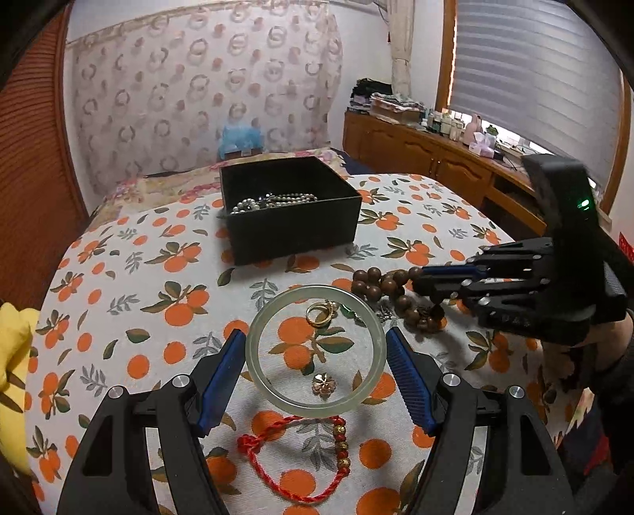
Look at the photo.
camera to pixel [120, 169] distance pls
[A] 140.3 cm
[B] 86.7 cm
A

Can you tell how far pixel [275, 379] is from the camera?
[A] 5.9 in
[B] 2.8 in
A

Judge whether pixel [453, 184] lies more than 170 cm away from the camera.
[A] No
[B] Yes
A

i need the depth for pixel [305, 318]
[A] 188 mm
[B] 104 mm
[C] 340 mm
A

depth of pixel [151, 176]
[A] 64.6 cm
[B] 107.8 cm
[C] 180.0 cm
B

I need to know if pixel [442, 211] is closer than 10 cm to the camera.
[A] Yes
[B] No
B

